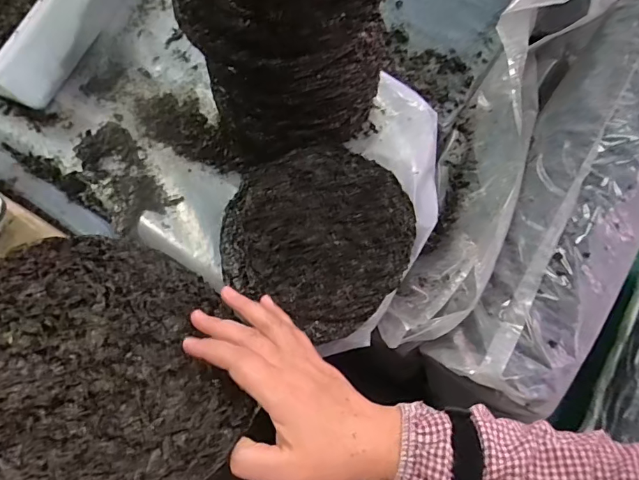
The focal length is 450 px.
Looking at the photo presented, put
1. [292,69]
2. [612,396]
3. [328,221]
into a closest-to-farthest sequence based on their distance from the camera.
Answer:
[292,69]
[328,221]
[612,396]

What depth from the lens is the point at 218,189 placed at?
56.9 centimetres

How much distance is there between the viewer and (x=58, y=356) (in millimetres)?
290

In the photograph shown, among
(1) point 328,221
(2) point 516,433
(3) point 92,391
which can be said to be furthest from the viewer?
(1) point 328,221

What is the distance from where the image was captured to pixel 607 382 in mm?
1158

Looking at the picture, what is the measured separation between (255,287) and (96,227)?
21.9cm

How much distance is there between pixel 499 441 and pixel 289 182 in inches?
13.02

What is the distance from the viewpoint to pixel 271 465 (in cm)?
28.8

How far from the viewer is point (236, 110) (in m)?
0.52

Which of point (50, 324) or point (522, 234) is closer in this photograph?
point (50, 324)

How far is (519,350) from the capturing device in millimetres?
556

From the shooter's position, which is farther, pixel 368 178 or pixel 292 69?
pixel 368 178

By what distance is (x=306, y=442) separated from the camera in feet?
0.95

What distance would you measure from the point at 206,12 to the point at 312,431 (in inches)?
14.53

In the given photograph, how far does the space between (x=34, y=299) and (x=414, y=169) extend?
43.9 cm

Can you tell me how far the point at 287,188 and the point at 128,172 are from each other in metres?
0.21

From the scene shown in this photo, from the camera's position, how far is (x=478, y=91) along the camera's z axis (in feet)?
2.38

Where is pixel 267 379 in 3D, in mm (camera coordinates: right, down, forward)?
(-35, 95, 308)

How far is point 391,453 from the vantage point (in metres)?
0.31

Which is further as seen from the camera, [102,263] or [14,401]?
[102,263]

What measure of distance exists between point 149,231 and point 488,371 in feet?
1.45

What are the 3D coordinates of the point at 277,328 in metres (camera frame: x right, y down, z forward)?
(-0.032, 0.068, 0.349)

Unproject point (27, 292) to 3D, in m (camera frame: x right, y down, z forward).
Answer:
(-0.192, 0.035, 0.299)
